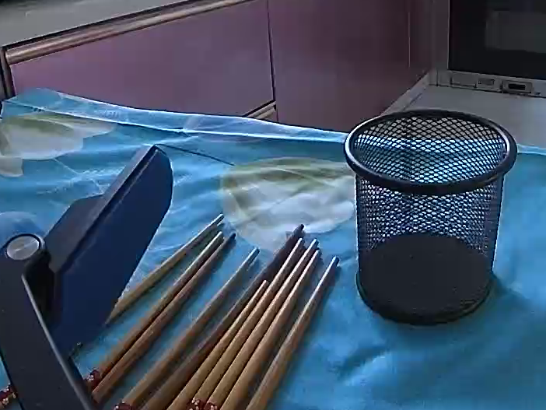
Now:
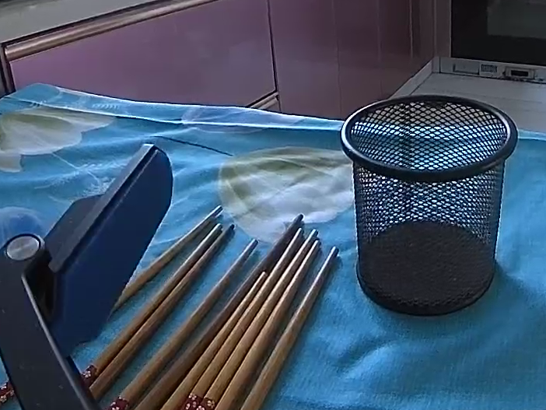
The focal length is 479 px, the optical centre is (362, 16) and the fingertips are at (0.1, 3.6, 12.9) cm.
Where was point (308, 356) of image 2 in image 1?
[309, 363]
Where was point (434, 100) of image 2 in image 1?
[435, 115]
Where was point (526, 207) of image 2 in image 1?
[524, 219]
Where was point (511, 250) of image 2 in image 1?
[508, 261]
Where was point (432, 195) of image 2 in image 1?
[432, 207]
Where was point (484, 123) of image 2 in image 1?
[484, 138]
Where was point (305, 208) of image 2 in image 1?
[306, 218]
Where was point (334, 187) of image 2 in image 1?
[334, 197]
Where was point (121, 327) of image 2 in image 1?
[124, 332]
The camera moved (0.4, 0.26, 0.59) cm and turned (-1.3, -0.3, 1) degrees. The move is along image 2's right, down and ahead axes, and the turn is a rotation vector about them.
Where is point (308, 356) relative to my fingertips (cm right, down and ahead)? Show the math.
In image 1: (309, 363)
Lens distortion: too large to triangulate
Depth by eye ~ 19.7 cm
Right of the camera ~ -2.8 cm
Down from the camera ~ 17.3 cm
From the fingertips = (right, down, depth) - fingertips = (-2.8, 17.3, 19.7) - (0.1, 3.6, 12.9) = (-2.9, 13.7, 6.8) cm
Is that point where the fingertips would close? no
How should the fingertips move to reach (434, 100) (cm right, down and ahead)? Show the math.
In image 1: (435, 115)
Lens distortion: small
Without the rotation = (435, 115) rotated by (1.3, 0.3, -1) degrees = (439, 102)
Shift in x = 439 - 434 = 5 px, too small to triangulate
Depth by eye ~ 27.3 cm
Right of the camera = (x - centre x) * depth / focal length = (434 - 362) * 27.3 / 479 = 4.1 cm
Down from the camera = (y - centre y) * depth / focal length = (100 - 16) * 27.3 / 479 = 4.8 cm
From the fingertips = (right, down, depth) - fingertips = (4.1, 4.8, 27.3) - (0.1, 3.6, 12.9) = (4.0, 1.2, 14.4) cm
Is that point where the fingertips would close? no
